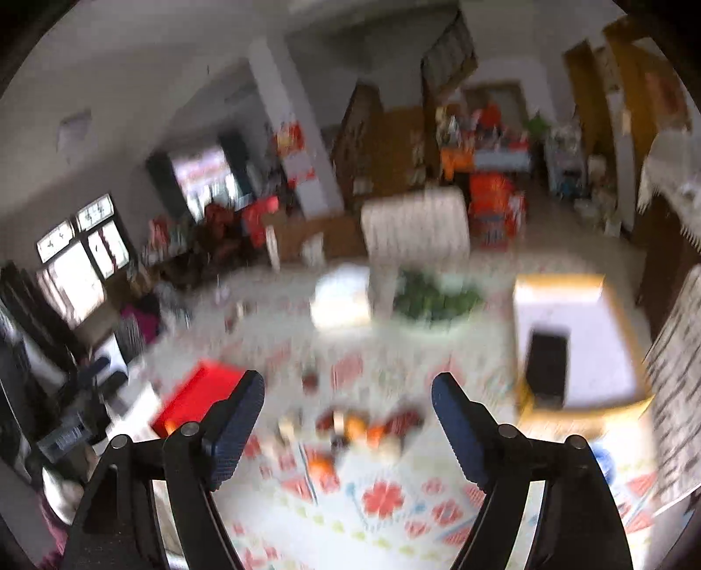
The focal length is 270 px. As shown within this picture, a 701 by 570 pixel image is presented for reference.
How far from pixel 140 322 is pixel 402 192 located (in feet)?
10.064

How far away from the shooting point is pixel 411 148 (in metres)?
3.243

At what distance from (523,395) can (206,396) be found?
24.54 inches

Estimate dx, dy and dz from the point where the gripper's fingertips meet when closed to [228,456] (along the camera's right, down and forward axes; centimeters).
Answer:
(-4.3, 1.8, -5.2)

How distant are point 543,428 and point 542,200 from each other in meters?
3.750

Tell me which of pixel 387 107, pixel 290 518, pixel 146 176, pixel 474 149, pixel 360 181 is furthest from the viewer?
pixel 146 176

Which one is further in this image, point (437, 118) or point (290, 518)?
point (437, 118)

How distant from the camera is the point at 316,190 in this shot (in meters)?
2.666

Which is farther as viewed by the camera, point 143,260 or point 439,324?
point 143,260

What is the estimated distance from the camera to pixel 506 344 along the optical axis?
0.413 metres

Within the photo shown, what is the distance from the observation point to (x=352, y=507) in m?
0.273

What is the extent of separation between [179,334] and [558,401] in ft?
3.644

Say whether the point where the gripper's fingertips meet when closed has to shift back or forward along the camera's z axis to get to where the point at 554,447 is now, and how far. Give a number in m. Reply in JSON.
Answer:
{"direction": "back", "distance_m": 0.067}

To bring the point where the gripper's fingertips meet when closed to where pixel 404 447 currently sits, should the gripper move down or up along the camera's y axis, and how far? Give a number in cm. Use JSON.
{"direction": "down", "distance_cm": 16.5}

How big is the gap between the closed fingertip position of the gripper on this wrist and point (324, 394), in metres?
0.358

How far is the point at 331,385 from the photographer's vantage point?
0.476m

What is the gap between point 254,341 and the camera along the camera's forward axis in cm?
67.9

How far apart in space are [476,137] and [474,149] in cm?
19.1

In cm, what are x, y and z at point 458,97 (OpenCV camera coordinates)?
(182.1, -331.9, 311.7)

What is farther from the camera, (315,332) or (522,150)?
(522,150)

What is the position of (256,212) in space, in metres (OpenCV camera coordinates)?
(-1.032, -1.042, 2.870)

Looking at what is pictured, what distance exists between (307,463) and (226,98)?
562.6 centimetres

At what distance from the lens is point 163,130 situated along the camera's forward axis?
304.2cm

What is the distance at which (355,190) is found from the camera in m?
3.375

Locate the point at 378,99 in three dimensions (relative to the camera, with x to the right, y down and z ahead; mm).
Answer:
(581, -3677, 3828)

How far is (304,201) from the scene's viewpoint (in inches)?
110.04

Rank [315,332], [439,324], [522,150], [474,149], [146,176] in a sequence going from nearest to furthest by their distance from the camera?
1. [439,324]
2. [315,332]
3. [522,150]
4. [474,149]
5. [146,176]
